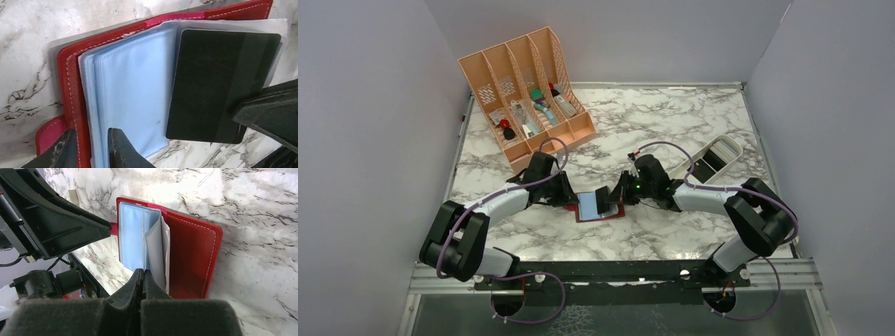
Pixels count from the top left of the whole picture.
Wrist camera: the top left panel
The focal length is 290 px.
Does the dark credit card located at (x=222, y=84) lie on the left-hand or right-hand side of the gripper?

right

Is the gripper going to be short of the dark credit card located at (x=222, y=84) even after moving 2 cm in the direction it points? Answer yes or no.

yes

